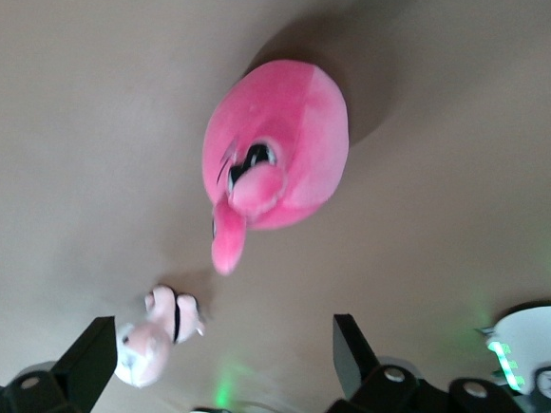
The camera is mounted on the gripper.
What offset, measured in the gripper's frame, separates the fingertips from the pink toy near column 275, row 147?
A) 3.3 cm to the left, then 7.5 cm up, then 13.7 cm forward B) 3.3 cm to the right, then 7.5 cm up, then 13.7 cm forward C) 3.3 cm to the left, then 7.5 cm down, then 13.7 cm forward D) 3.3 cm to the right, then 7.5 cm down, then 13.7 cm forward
B) 3.3 cm to the right, then 7.5 cm up, then 13.7 cm forward
